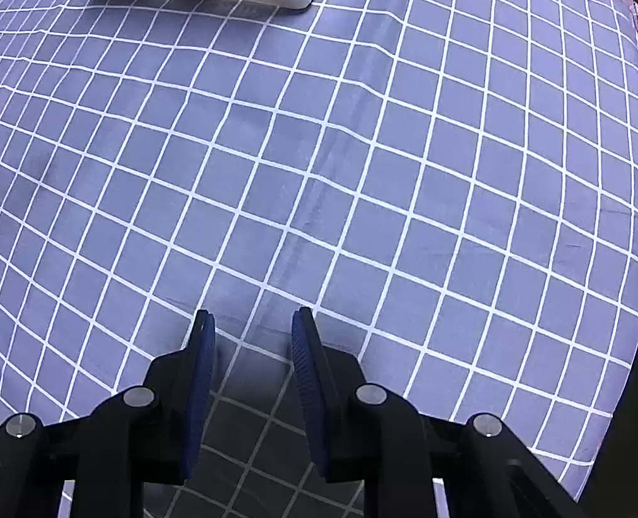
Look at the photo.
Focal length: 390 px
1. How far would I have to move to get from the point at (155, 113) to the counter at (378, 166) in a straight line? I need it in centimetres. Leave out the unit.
12.3
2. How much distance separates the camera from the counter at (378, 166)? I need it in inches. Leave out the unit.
7.1
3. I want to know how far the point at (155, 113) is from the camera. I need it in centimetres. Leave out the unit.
19.0
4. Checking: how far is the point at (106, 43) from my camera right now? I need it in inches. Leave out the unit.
7.9
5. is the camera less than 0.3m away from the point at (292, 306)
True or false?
true
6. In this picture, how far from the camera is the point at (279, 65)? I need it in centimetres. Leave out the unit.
18.9
